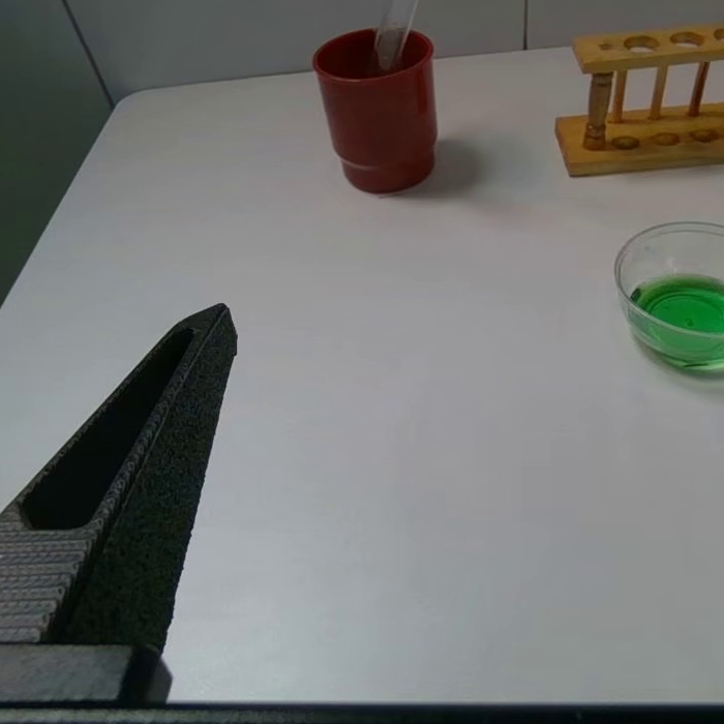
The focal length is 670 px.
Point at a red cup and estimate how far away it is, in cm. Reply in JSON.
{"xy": [379, 104], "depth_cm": 43.6}
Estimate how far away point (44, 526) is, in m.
0.077
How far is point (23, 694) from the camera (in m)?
0.059
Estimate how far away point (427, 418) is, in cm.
34.8
